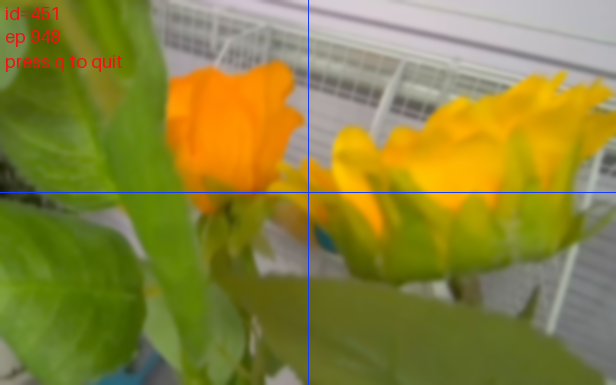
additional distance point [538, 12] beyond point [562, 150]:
23 centimetres
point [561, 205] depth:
12 centimetres
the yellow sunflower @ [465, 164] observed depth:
11 centimetres
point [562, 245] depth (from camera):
12 centimetres
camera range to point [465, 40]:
36 centimetres
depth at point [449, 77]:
35 centimetres
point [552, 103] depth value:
12 centimetres
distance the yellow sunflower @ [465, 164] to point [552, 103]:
3 centimetres
